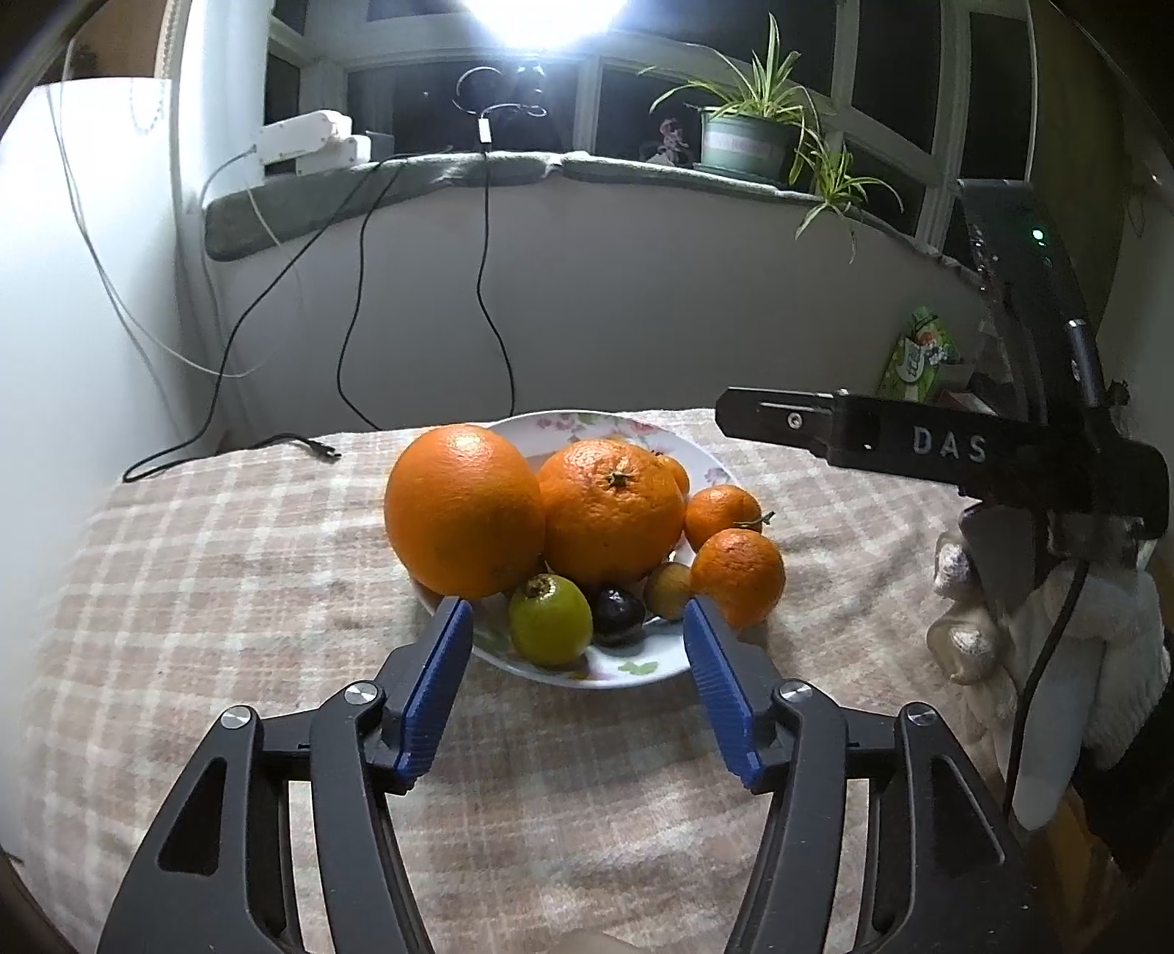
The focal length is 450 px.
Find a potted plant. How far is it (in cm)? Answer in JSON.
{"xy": [742, 139], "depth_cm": 48.3}
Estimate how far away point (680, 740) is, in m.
0.167
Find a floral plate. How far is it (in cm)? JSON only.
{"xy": [630, 672], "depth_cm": 16.1}
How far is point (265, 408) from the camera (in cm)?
51.1
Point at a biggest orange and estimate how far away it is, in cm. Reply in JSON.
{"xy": [464, 509], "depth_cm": 15.2}
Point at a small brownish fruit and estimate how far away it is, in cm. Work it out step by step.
Position in the image: (666, 589)
Edge pixels: (656, 615), (681, 564)
Span in pixels = sqrt((681 - 656)^2 + (615 - 564)^2) = 57 px
True span ≈ 2.5 cm
Depth = focal length * true span / span in pixels = 450 * 2.5 / 57 = 19.7 cm
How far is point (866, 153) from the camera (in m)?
1.087
